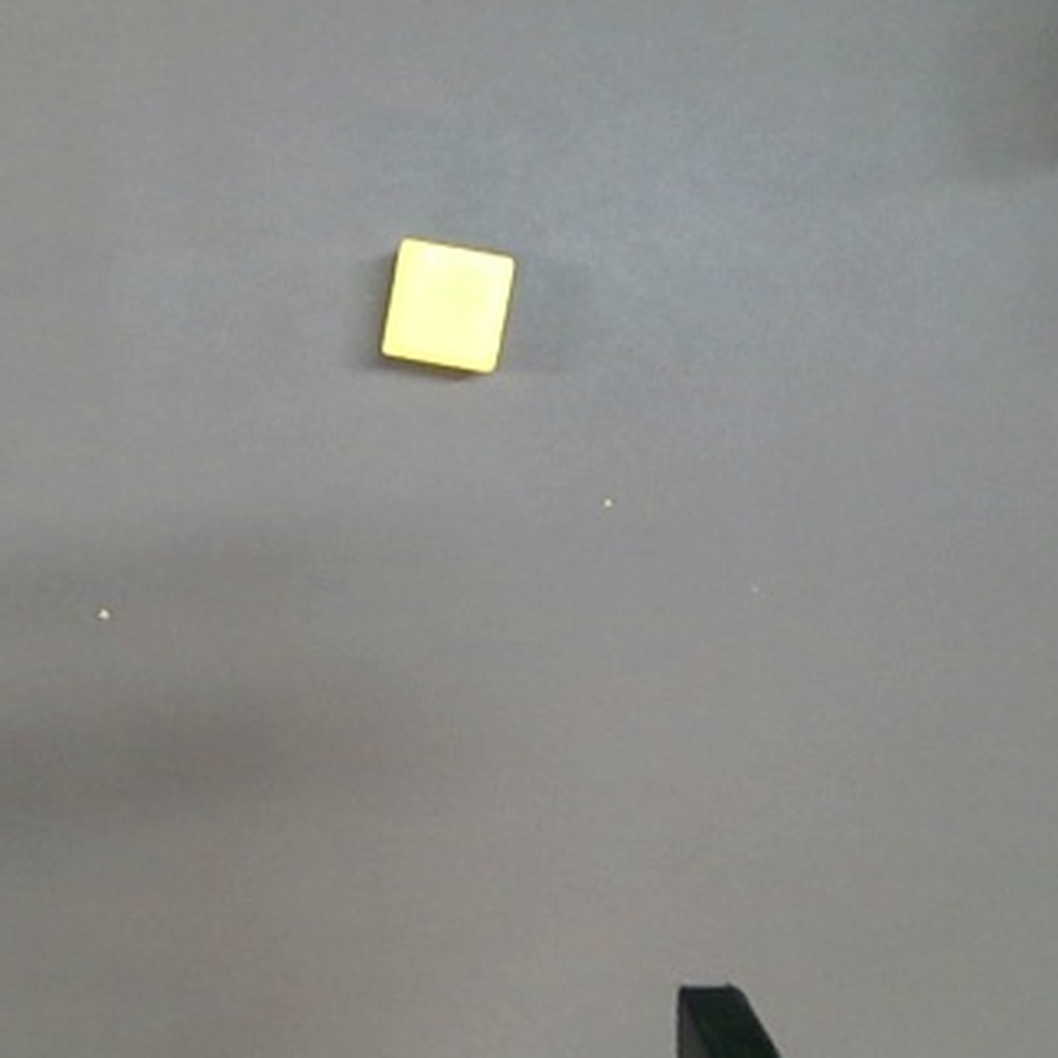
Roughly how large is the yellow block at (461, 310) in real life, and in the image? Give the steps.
Real span ~ 5.3 cm
Edge pixels: (385, 297), (508, 319)
Span in the image = sqrt((508 - 385)**2 + (319 - 297)**2) = 125 px
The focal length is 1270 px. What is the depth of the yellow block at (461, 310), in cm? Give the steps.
Distance = focal length * real span / span in the image = 1270 * 5.3 / 125 = 53.8 cm
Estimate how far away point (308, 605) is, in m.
0.61
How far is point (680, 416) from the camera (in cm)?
59.4
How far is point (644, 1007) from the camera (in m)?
0.64
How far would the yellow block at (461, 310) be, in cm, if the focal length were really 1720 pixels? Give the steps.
Distance = focal length * real span / span in the image = 1720 * 5.3 / 125 = 72.9 cm
